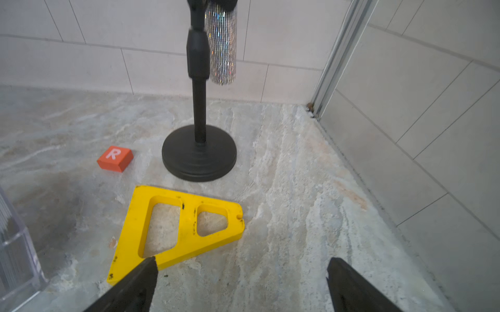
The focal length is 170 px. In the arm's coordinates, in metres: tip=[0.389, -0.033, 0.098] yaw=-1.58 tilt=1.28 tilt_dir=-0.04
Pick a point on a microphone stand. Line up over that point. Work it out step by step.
Microphone stand: at (198, 159)
Going straight down, the gripper lands at: (227, 308)
Offset right in the image ≈ -0.053 m
Offset up in the image ≈ 0.165 m
Image right, in the arm's axes = (cos(yaw), sin(yaw)) = (cos(-1.58), sin(-1.58)) = (-0.009, -1.000)
Image up, in the arm's axes = (-sin(yaw), cos(yaw)) = (1.000, -0.009)
Move = offset right × image right + offset up × image up = -0.053 × (-0.009, -1.000) + 0.165 × (1.000, -0.009) = (0.165, 0.052) m
New position = tip + move = (0.389, -0.033) + (0.165, 0.052) = (0.554, 0.019) m
Distance to move = √(0.165² + 0.052²) = 0.173 m
Lined up to begin with (within 0.02 m)? 0.173 ≥ 0.02, so no
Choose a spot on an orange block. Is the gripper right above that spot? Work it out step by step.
Orange block: at (114, 159)
Going straight down, the gripper lands at: (227, 308)
Offset right in the image ≈ -0.161 m
Offset up in the image ≈ 0.148 m
Image right, in the arm's axes = (cos(yaw), sin(yaw)) = (cos(-1.58), sin(-1.58)) = (-0.009, -1.000)
Image up, in the arm's axes = (-sin(yaw), cos(yaw)) = (1.000, -0.009)
Move = offset right × image right + offset up × image up = -0.161 × (-0.009, -1.000) + 0.148 × (1.000, -0.009) = (0.149, 0.160) m
New position = tip + move = (0.389, -0.033) + (0.149, 0.160) = (0.538, 0.127) m
Distance to move = √(0.149² + 0.160²) = 0.219 m
Lined up (within 0.02 m)? 0.219 ≥ 0.02, so no
